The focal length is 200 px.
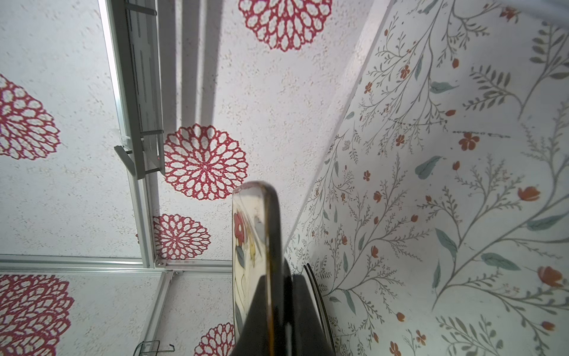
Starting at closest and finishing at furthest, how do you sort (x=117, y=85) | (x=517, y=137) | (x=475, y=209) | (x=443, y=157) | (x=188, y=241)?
(x=517, y=137) → (x=475, y=209) → (x=443, y=157) → (x=117, y=85) → (x=188, y=241)

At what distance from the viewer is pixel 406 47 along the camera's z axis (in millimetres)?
282

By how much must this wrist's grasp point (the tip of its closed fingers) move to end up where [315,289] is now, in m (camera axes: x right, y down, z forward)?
(0.064, 0.160, 0.294)

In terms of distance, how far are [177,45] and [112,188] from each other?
1.190ft

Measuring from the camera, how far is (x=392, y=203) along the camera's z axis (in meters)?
0.269

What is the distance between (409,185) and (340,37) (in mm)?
297

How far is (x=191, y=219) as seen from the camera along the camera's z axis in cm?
58.4

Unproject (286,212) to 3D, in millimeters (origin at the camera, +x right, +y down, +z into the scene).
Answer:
(12, 113, 621)

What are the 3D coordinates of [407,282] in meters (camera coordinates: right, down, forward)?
(0.146, 0.120, 0.234)

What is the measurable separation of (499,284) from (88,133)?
2.116ft

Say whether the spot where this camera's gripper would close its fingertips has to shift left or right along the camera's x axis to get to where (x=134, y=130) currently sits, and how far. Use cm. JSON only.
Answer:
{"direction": "left", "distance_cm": 21.7}

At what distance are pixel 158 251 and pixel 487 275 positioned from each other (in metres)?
0.755

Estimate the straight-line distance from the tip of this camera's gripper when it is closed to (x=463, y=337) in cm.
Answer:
20.1

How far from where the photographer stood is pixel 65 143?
0.412 meters

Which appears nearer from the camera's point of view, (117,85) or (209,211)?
(117,85)

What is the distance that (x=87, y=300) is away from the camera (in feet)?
1.818

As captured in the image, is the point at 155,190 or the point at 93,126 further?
the point at 155,190

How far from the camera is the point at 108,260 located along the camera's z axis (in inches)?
24.28

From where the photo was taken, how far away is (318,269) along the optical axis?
1.421 ft

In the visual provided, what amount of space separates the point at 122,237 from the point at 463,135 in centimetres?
78.7

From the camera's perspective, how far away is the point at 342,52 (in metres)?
0.399

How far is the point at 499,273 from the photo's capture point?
6.30 inches

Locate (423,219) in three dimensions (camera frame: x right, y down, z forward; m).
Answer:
(0.159, 0.048, 0.225)

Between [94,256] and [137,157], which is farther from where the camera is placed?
[94,256]

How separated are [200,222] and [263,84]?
0.415 m

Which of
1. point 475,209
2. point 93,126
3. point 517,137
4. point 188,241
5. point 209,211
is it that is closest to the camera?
point 517,137

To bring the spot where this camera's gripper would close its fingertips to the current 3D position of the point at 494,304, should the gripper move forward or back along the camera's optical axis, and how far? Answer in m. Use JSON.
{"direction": "forward", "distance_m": 0.066}
